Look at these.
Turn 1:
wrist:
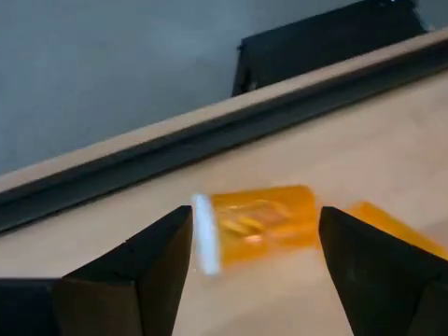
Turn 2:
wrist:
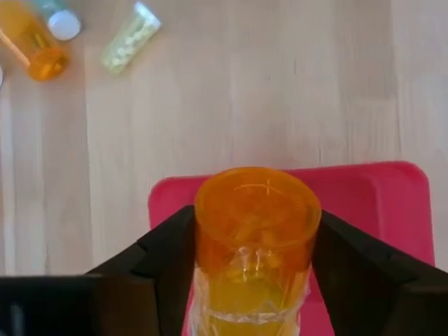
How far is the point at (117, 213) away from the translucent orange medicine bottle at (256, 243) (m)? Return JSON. {"value_m": 0.228}
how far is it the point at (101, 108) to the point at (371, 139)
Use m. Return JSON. {"value_m": 0.251}
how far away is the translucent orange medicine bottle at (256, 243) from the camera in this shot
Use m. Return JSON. {"value_m": 0.089}
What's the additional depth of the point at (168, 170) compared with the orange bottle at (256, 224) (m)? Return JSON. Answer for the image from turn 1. {"value_m": 0.041}
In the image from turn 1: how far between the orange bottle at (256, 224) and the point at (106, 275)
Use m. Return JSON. {"value_m": 0.103}
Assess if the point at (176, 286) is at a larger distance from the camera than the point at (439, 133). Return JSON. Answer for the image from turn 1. {"value": false}
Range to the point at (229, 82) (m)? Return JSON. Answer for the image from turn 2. {"value_m": 0.277}
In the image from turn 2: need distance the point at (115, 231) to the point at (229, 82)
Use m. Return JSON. {"value_m": 0.176}
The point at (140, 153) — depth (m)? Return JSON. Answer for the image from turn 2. {"value_m": 0.286}
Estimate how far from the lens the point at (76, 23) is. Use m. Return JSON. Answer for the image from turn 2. {"value_m": 0.282}
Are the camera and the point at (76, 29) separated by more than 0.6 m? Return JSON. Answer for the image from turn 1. {"value": true}
